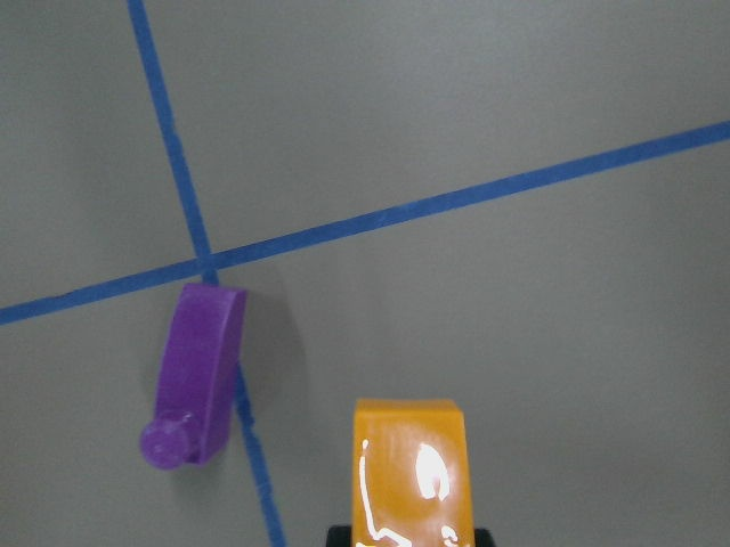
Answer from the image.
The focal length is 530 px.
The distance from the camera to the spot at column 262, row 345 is 31.7 cm.
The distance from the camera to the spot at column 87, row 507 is 33.2 cm.
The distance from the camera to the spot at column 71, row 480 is 33.2 cm.
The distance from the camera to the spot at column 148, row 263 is 32.3 cm.
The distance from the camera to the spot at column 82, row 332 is 32.9 cm.
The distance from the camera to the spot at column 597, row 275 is 29.6 cm.
